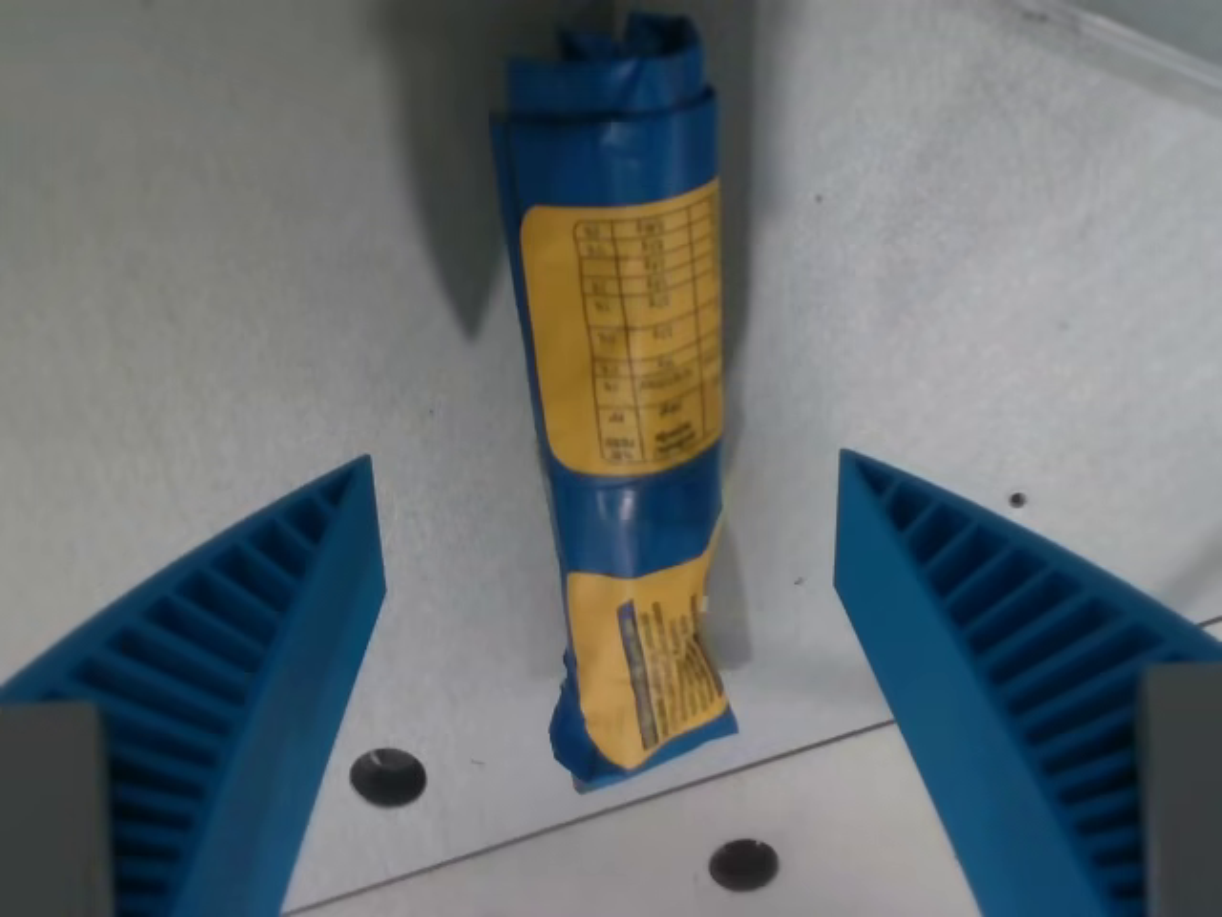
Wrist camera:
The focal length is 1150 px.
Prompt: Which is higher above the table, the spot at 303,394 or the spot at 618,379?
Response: spot at 618,379

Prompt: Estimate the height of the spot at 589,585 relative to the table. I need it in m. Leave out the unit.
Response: 0.031

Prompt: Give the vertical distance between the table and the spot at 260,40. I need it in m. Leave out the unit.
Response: 0.000

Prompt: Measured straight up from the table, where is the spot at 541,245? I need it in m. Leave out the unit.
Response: 0.027

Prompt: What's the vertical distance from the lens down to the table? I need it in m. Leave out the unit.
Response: 0.216

